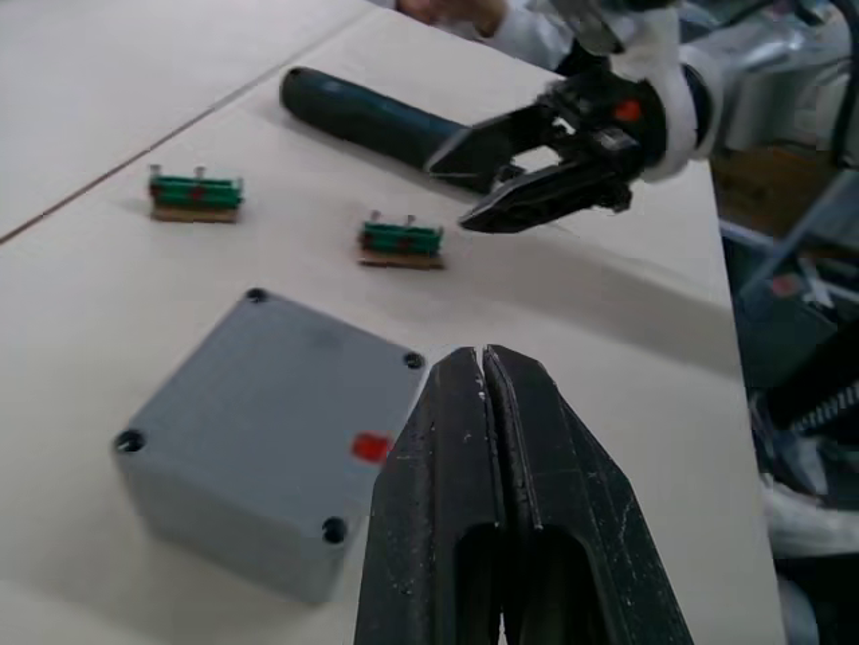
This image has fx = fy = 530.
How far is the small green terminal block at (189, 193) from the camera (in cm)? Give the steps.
Physical span ≈ 4.5 cm
Opposite edges: (149, 193), (241, 195)
Span in pixels = sqrt((241 - 149)^2 + (195 - 193)^2) = 92 px
Distance from the camera = focal length * physical span / span in pixels = 530 * 4.5 / 92 = 25.9 cm
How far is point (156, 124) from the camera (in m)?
0.335
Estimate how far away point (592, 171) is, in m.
0.261
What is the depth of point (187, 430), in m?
0.147
